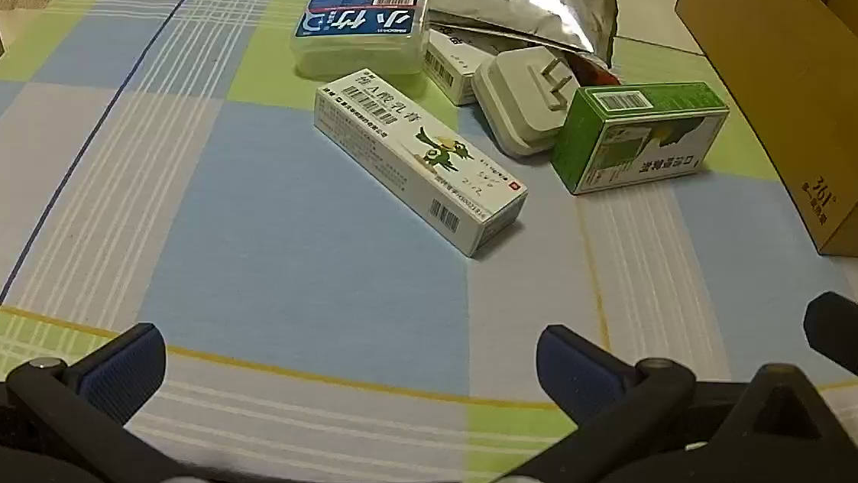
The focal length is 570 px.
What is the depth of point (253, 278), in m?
0.263
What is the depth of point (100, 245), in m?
0.266
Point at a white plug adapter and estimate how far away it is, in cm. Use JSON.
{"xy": [522, 101], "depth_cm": 32.0}
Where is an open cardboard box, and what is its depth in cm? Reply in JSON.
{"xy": [824, 101], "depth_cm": 30.0}
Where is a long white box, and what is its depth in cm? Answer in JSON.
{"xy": [420, 160], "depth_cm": 28.9}
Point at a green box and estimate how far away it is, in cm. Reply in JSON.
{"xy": [640, 137], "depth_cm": 29.8}
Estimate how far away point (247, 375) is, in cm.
22.8
